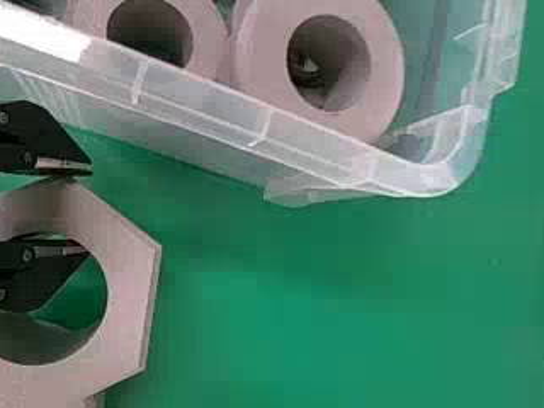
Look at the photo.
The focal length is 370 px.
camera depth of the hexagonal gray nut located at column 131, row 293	14 cm
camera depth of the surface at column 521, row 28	20 cm
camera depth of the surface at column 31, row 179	22 cm
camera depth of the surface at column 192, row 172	27 cm
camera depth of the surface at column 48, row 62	12 cm
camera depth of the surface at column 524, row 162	40 cm
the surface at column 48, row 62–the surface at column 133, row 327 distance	10 cm
